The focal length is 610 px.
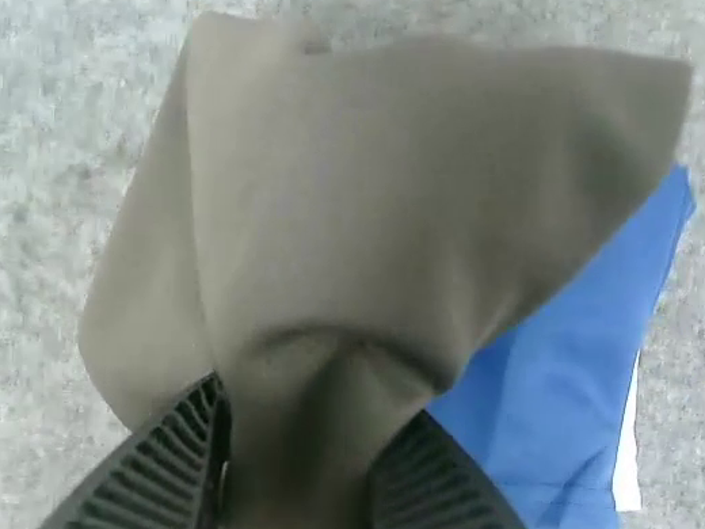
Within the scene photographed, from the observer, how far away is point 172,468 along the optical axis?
9.6 cm

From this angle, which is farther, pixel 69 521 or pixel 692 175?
pixel 692 175

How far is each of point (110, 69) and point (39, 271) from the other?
0.293 ft

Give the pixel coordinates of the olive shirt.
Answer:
(404, 187)

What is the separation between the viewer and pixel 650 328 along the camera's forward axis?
0.295m

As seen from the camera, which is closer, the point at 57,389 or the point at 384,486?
the point at 384,486

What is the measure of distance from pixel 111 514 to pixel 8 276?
20.1 cm

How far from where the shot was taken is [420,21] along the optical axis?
10.93 inches

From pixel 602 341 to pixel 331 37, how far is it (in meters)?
0.169

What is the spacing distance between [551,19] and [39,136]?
0.757 feet

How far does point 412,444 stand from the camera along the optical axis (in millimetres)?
106

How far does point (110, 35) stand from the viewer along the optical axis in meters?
0.257

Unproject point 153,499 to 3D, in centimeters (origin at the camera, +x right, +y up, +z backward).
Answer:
(-2.9, -3.5, -8.9)

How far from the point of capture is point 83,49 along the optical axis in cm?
25.5

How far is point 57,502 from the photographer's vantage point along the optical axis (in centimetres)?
25.3

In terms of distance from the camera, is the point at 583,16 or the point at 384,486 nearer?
the point at 384,486

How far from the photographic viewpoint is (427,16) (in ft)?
0.913

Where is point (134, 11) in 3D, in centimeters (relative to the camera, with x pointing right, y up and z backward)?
(-9.1, 10.6, -25.9)

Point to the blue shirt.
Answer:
[567,392]
